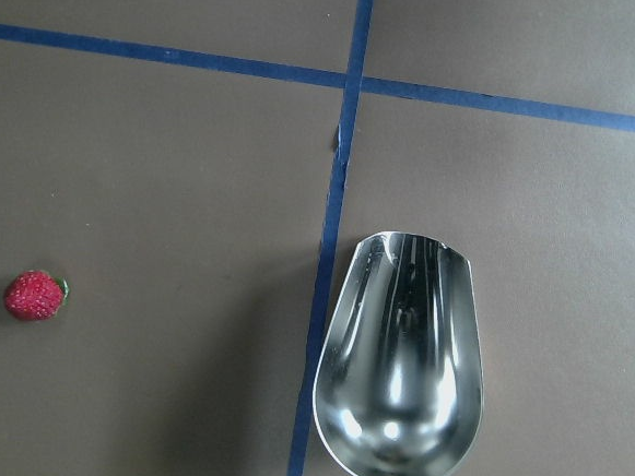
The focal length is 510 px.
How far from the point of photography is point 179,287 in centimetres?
33.2

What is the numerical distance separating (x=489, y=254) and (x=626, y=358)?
0.371 ft

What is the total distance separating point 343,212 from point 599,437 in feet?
0.733

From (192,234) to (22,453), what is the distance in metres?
0.183

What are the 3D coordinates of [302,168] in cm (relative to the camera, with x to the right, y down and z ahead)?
(-1.0, -4.6, 33.2)

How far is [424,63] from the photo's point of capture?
33.2 cm

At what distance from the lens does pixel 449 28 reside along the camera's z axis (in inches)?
13.07

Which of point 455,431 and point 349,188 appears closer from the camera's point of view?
point 455,431

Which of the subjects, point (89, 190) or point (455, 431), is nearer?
point (455, 431)

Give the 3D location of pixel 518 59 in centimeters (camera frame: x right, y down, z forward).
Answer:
(13.2, -11.8, 33.1)

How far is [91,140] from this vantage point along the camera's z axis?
13.14 inches

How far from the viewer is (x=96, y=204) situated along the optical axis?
33.3 cm

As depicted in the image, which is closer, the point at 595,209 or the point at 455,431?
the point at 455,431

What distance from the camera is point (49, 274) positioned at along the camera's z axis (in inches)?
13.10

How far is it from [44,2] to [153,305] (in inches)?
8.39

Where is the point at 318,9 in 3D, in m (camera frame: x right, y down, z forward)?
(0.001, -0.151, 0.333)

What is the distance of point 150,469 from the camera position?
0.331m

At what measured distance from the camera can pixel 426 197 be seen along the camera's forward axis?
1.085 ft

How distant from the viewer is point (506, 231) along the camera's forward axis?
33.0 cm

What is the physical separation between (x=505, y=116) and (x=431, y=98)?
5.0cm

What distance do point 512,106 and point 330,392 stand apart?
218 mm
